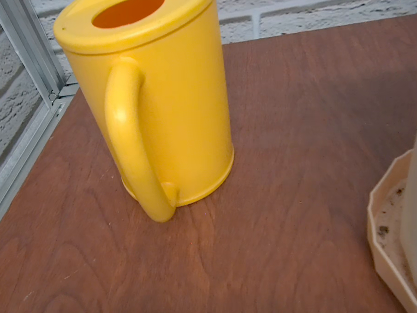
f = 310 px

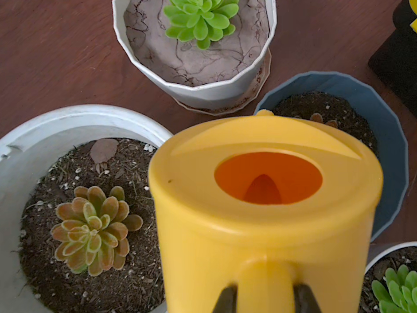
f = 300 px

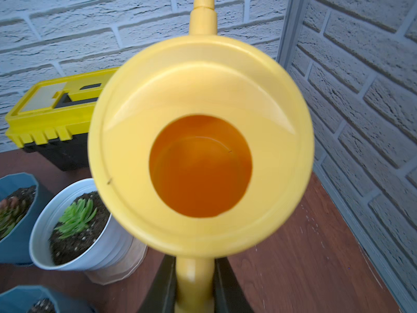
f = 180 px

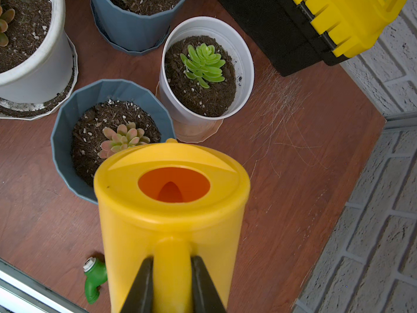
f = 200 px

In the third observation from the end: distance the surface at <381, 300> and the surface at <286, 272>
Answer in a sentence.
The surface at <381, 300> and the surface at <286, 272> are 22.5 centimeters apart.
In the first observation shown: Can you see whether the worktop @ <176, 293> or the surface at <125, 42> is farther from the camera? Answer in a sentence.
When the worktop @ <176, 293> and the surface at <125, 42> are compared by camera distance, the farther is the worktop @ <176, 293>.
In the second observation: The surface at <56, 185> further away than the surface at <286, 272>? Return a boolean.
true
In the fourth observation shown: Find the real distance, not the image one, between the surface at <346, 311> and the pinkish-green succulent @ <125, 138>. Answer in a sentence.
The 3D distance between the surface at <346, 311> and the pinkish-green succulent @ <125, 138> comes to 52.1 centimeters.
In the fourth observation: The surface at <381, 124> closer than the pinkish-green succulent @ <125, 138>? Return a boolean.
false
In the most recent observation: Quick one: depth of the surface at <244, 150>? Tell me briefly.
The depth at the surface at <244, 150> is 42.7 centimeters.
